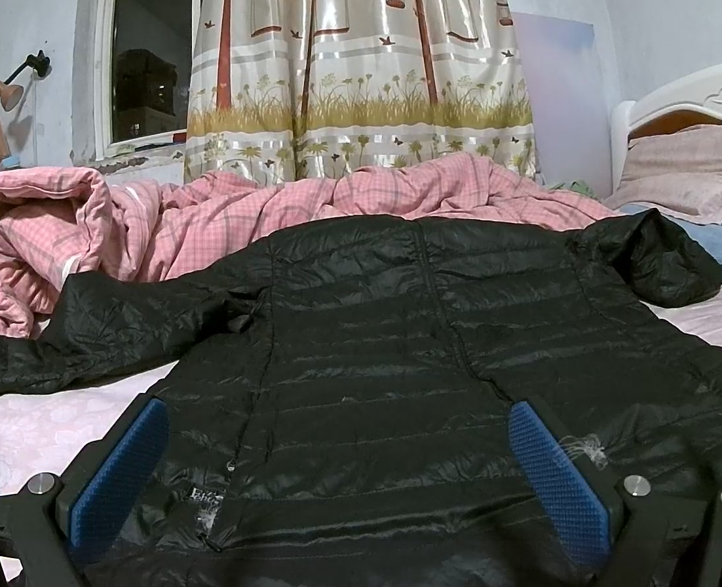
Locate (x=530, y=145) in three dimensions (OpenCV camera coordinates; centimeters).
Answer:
(62.4, -52.8, 130.7)

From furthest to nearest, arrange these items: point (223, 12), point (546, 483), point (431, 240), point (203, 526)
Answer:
point (223, 12)
point (431, 240)
point (203, 526)
point (546, 483)

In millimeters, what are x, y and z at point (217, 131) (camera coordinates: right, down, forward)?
(-451, -513, 1146)

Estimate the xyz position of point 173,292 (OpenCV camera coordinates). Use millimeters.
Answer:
(-229, 0, 456)

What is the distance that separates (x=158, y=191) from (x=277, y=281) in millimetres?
426

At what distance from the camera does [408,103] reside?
115.7 centimetres

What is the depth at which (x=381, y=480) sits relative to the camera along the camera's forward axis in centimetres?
19.5

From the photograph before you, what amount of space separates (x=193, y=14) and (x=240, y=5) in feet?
1.472

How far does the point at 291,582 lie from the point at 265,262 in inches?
18.27

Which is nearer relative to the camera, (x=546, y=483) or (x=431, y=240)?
(x=546, y=483)

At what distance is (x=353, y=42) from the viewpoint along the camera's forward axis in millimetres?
1110

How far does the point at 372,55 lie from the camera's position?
3.636 feet

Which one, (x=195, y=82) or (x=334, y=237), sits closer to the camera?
(x=334, y=237)

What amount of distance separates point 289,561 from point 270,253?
1.522 feet

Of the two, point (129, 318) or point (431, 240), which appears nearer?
point (129, 318)

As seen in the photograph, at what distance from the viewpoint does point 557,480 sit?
7.7 centimetres

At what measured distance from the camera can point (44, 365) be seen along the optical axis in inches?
13.17

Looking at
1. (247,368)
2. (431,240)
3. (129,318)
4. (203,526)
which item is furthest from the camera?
(431,240)

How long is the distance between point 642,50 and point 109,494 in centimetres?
180.3

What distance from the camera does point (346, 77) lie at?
115.1 centimetres

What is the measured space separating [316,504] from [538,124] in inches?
59.75

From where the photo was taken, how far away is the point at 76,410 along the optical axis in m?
0.278

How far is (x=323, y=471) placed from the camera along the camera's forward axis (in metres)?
0.204
